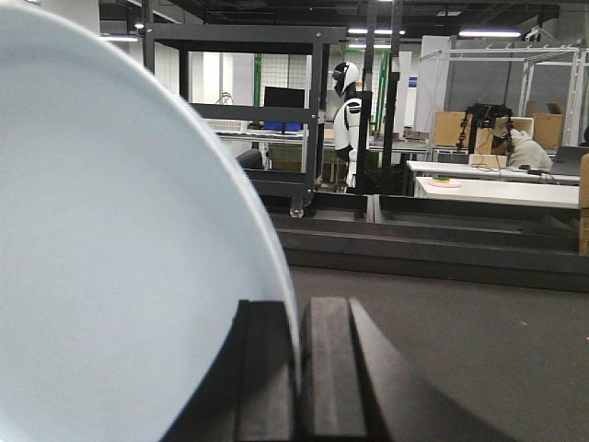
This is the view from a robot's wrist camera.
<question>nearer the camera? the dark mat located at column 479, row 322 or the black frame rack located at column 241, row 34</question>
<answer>The dark mat</answer>
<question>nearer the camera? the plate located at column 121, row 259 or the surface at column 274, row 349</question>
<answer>The surface at column 274, row 349</answer>
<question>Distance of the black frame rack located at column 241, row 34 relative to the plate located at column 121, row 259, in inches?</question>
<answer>Approx. 53.1 inches</answer>
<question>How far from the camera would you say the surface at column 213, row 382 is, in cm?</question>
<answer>Approx. 8.0 centimeters</answer>
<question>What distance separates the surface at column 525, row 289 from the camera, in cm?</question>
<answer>Approx. 98.5 centimeters</answer>
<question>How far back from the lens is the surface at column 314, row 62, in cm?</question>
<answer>Approx. 155.3 centimeters</answer>
